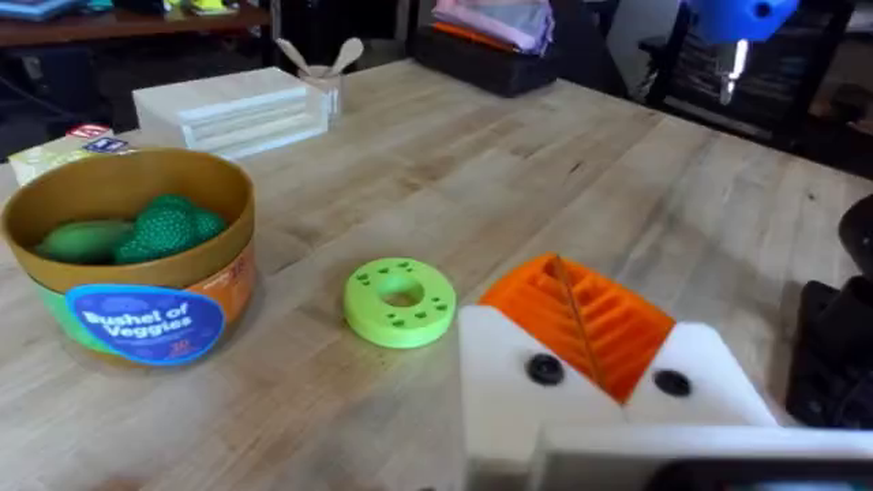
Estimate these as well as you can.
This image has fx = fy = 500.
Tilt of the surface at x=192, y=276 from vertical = 3°
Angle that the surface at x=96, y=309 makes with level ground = 85°
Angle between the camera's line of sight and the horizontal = 36°
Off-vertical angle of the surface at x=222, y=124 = 11°
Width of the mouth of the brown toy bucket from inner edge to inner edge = 13.4 cm
